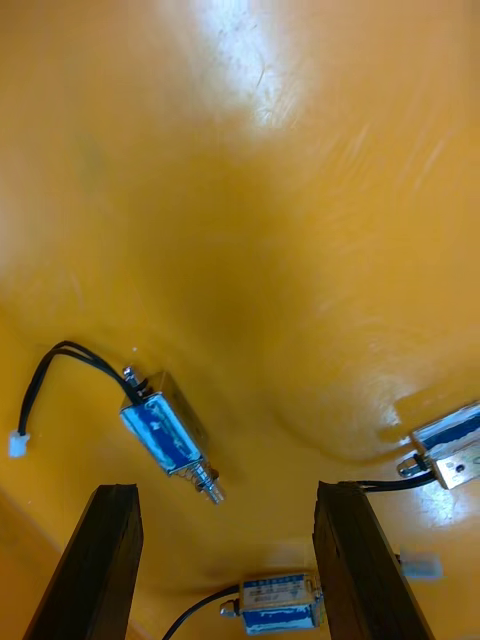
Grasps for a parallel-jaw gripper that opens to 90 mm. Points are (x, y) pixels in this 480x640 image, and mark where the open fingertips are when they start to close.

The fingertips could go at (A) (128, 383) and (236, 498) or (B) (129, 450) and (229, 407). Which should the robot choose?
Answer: B

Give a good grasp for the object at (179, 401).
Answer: [[132, 452], [229, 414]]

